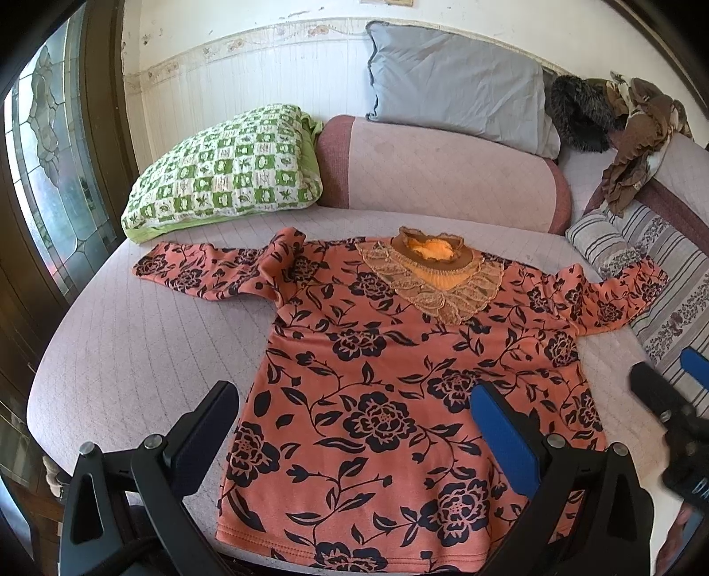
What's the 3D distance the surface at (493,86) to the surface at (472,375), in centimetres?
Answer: Approx. 86.1 cm.
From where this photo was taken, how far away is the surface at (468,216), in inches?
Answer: Approx. 25.8 in.
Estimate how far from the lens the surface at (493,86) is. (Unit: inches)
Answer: Approx. 22.4 in.
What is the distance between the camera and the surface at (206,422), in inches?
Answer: Approx. 3.1 in.
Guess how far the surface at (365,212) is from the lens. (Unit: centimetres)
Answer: Approx. 64.5 cm.
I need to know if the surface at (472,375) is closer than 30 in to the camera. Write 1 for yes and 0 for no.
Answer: 1
